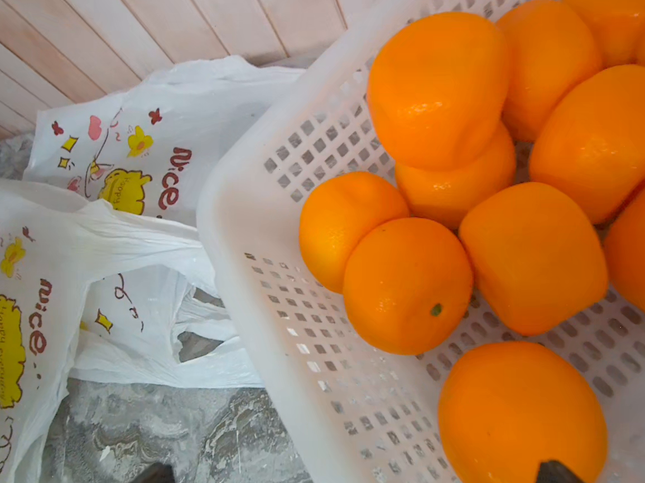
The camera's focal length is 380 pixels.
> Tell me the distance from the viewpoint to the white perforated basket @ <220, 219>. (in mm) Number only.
220
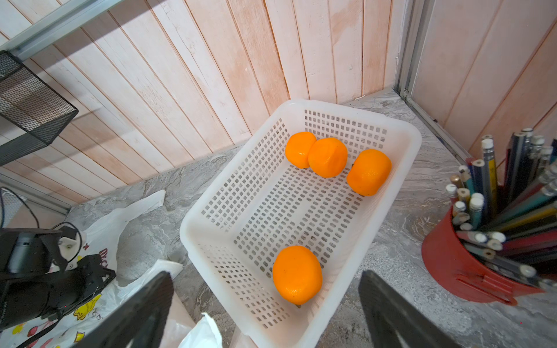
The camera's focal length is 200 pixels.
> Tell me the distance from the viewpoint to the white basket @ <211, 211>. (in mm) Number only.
366
